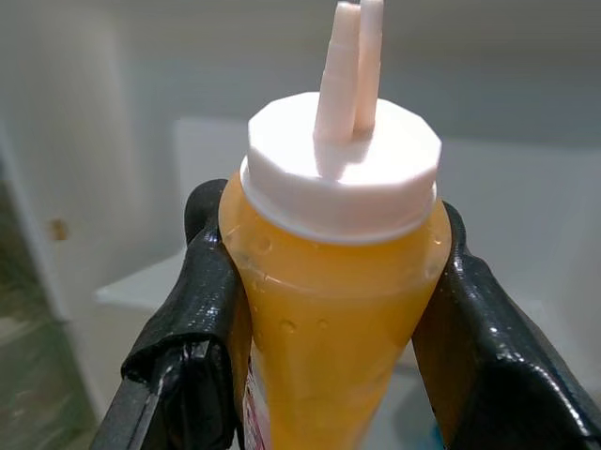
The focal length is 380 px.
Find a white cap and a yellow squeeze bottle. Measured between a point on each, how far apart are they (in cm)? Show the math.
White cap: pixel (358, 192), depth ≈ 5.7 cm
Yellow squeeze bottle: pixel (334, 222), depth ≈ 5.9 cm
Difference in the image plane ≈ 0.6 cm
Depth difference = 5.9 − 5.7 = 0.2 cm
Straight-line distance = √(difference in the image plane² + depth difference²) = √(0.6² + 0.2²) = 0.6 cm
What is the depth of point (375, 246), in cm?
6.2
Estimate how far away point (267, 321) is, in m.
0.070
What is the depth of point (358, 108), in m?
0.062
